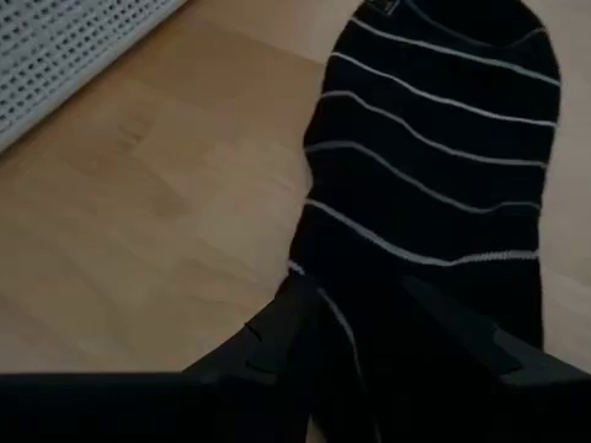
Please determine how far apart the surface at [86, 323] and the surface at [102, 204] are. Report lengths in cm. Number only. 4.1
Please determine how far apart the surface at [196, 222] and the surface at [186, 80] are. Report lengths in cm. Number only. 6.6
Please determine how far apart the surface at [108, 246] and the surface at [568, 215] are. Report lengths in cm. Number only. 15.2
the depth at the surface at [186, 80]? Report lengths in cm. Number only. 16.3
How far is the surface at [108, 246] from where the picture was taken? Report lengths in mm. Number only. 131
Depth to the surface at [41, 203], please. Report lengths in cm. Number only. 14.1
